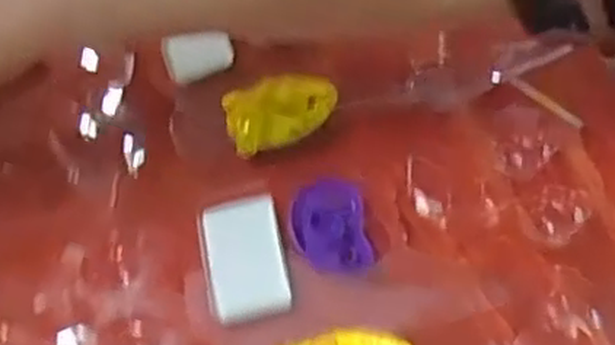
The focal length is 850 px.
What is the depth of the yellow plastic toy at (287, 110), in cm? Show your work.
Edges: (225, 125), (338, 95)
True span ≈ 5.5 cm
Span in pixels = √((338 - 225)² + (125 - 95)²) = 117 px
Depth = focal length · true span / span in pixels = 850 · 5.5 / 117 = 40.0 cm
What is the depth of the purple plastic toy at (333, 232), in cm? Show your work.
Edges: (333, 178), (333, 273)
True span ≈ 4.0 cm
Span in pixels = 273 - 178 = 95 px
Depth = focal length · true span / span in pixels = 850 · 4.0 / 95 = 35.8 cm
